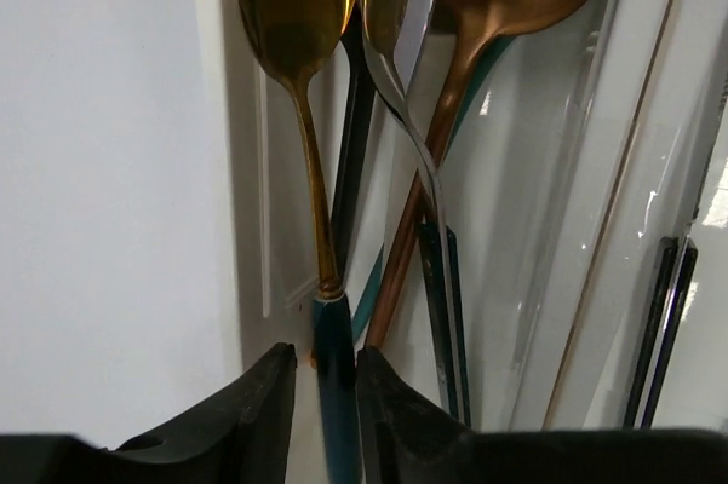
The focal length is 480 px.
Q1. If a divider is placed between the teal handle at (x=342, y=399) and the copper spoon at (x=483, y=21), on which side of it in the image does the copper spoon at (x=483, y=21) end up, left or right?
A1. right

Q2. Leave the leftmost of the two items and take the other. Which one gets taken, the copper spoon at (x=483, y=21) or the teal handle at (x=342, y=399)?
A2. the copper spoon

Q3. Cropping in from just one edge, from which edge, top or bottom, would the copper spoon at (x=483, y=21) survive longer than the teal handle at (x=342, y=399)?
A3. bottom

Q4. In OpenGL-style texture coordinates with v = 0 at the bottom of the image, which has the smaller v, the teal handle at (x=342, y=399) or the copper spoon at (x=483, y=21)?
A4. the teal handle

